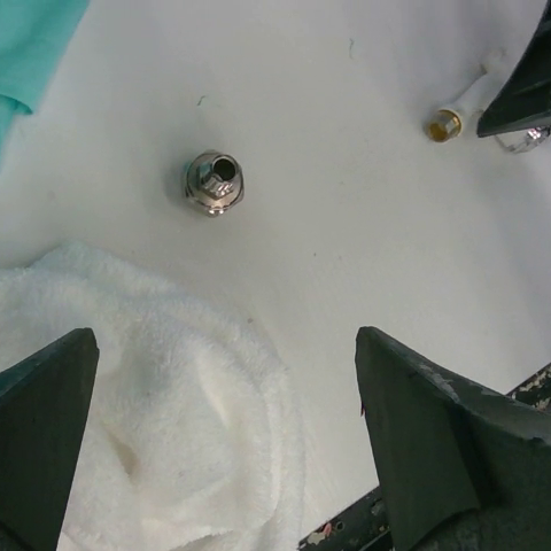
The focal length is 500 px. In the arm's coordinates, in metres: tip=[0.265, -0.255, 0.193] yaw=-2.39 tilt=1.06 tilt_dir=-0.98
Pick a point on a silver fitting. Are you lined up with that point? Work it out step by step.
Silver fitting: pixel (215, 175)
Where the gripper would land, going straight down: (169, 345)
Error right in the picture ≈ 0.031 m
Error up in the picture ≈ 0.101 m
Picture right, in the arm's axes = (cos(yaw), sin(yaw)) = (cos(-2.39), sin(-2.39)) = (-0.731, -0.683)
Picture up, in the arm's axes = (-sin(yaw), cos(yaw)) = (0.683, -0.731)
Move = error right × picture right + error up × picture up = 0.031 × (-0.731, -0.683) + 0.101 × (0.683, -0.731) = (0.046, -0.095) m
New position = tip + move = (0.265, -0.255) + (0.046, -0.095) = (0.311, -0.350) m
Length of the move = √(0.046² + (-0.095)²) = 0.106 m
Lined up (within 0.02 m)? 0.106 ≥ 0.02, so no
